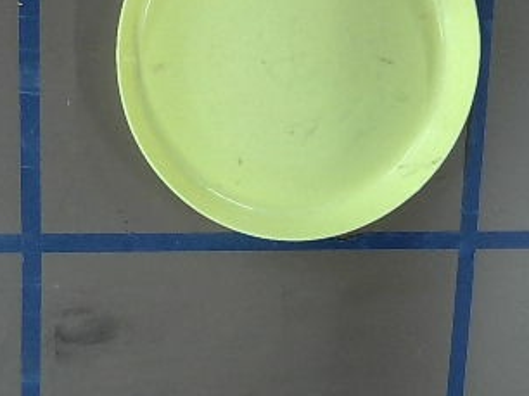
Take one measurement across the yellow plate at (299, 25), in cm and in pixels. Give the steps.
Actual span ≈ 18.6 cm
Opposite edges: (116, 51), (478, 51)
Apparent span = 478 - 116 = 362 px
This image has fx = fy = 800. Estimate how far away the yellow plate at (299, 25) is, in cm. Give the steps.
Distance from the camera = focal length * actual span / apparent span = 800 * 18.6 / 362 = 41.1 cm
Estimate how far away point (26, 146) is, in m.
0.404
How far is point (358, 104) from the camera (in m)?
0.419
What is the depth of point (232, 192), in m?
0.416
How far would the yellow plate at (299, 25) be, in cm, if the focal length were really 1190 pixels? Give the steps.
Distance from the camera = focal length * actual span / apparent span = 1190 * 18.6 / 362 = 61.1 cm
